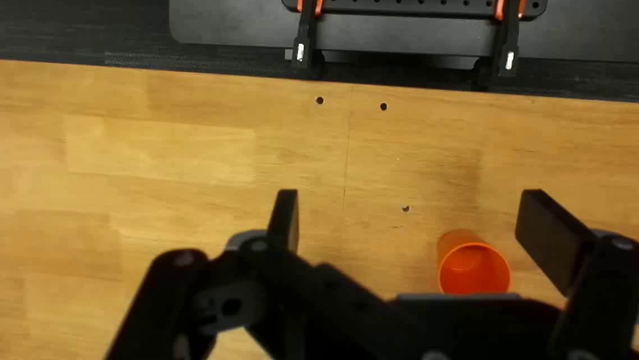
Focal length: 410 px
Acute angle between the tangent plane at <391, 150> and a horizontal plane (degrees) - 0 deg
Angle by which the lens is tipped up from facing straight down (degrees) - 13 deg
